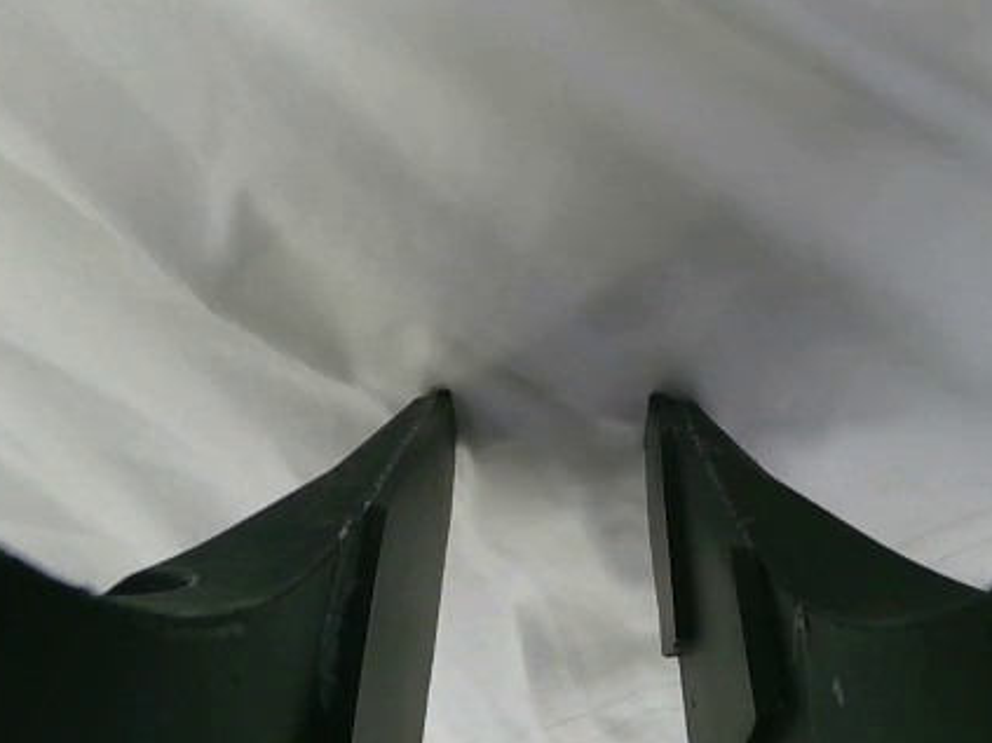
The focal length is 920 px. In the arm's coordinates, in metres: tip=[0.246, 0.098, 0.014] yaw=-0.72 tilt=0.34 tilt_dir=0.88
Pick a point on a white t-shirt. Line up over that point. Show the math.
White t-shirt: pixel (592, 57)
Where the gripper would land: (553, 421)
Offset right in the image ≈ 0.005 m
Offset up in the image ≈ 0.059 m
Image right, in the arm's axes = (cos(yaw), sin(yaw)) = (cos(-0.72), sin(-0.72)) = (0.752, -0.659)
Image up, in the arm's axes = (-sin(yaw), cos(yaw)) = (0.659, 0.752)
Move = offset right · image right + offset up · image up = 0.005 · (0.752, -0.659) + 0.059 · (0.659, 0.752) = (0.043, 0.041) m
Goal = tip + move = (0.246, 0.098) + (0.043, 0.041) = (0.289, 0.139) m
Length of the move = √(0.043² + 0.041²) = 0.059 m
Already lined up (within 0.02 m)? 0.059 ≥ 0.02, so no
